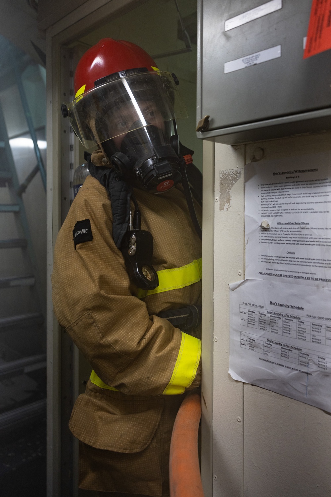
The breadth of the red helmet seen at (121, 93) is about 27.4 centimeters.
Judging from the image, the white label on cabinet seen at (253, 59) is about 9.1 centimeters long.
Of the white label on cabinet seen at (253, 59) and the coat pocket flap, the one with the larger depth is the coat pocket flap.
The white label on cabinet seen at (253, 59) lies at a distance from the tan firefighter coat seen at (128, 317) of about 54.2 centimeters.
